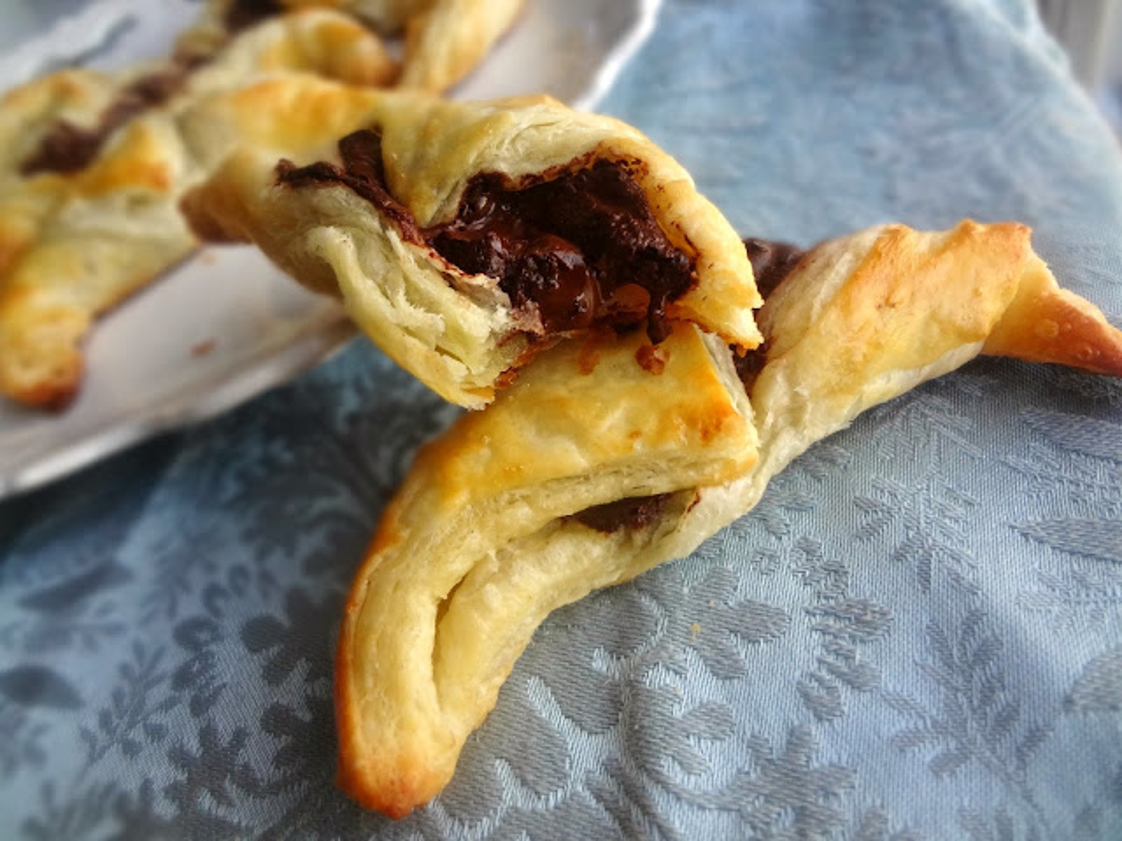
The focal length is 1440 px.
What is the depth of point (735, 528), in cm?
19.8
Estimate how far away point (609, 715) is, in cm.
18.5
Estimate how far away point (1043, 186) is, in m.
0.232
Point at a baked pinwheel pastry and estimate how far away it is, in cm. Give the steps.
Position in the image: (489, 233)
Opposite edges: (184, 202), (747, 265)
Size in the image = √((747 − 184)² + (265 − 202)²) = 567 px
Real size ≈ 7.5 cm
Distance from the camera = focal length × real size ÷ size in the image = 1440 × 7.5 ÷ 567 = 19.0 cm
